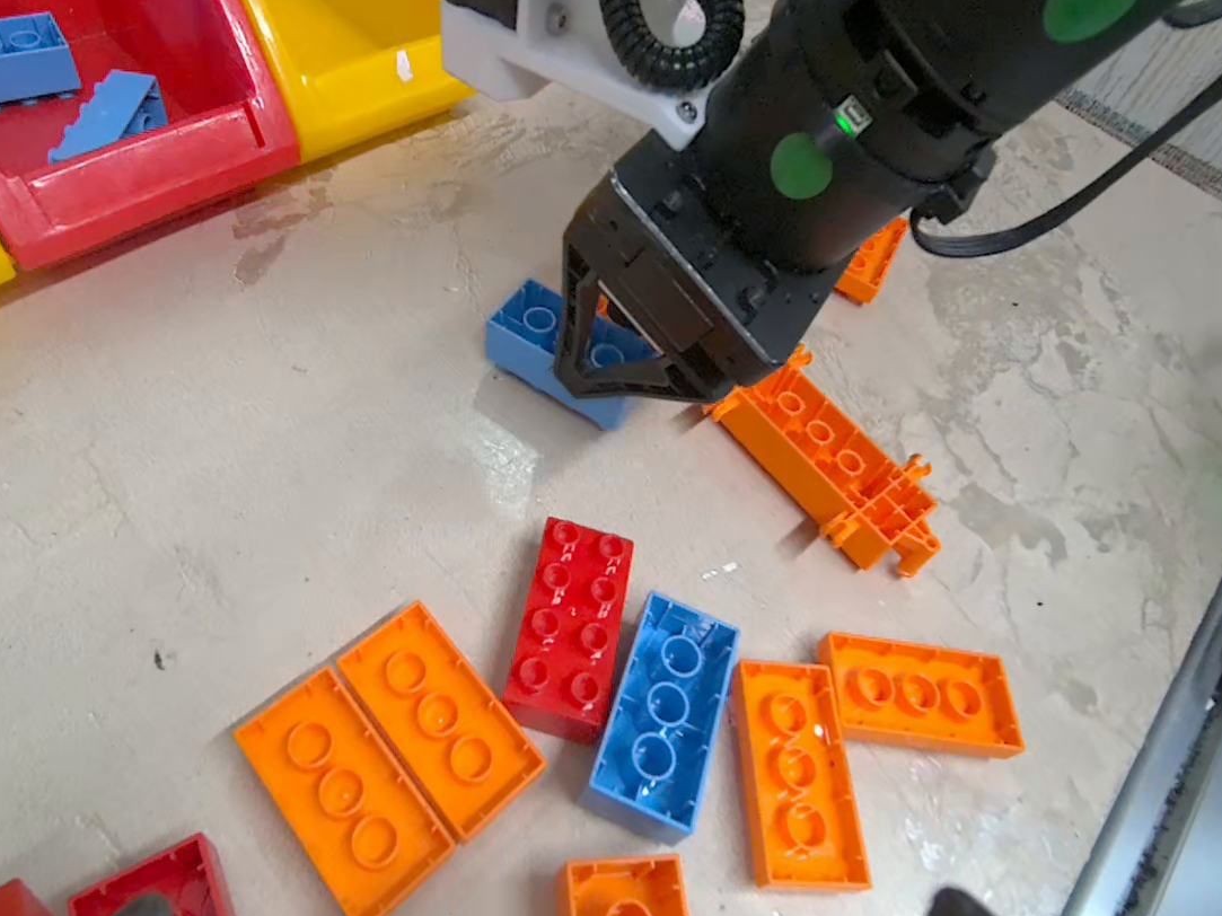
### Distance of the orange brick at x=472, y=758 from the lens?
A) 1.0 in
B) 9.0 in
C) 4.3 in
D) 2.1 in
B

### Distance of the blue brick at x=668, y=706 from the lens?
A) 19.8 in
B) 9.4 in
B

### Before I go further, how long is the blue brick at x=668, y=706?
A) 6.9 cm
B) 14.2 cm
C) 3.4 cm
A

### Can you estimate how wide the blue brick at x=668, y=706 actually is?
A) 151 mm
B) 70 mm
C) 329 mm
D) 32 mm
D

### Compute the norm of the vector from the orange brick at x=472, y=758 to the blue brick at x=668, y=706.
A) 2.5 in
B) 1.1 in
A

